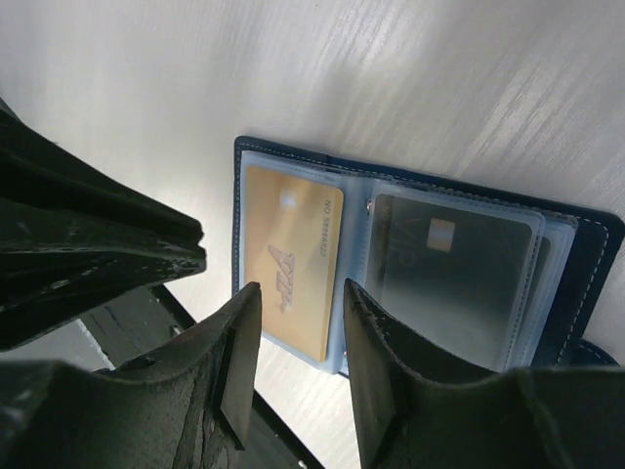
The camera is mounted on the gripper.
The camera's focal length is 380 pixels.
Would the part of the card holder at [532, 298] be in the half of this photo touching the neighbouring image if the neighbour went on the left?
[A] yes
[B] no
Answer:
[B] no
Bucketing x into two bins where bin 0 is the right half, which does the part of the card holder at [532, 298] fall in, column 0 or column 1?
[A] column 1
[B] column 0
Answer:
[B] column 0
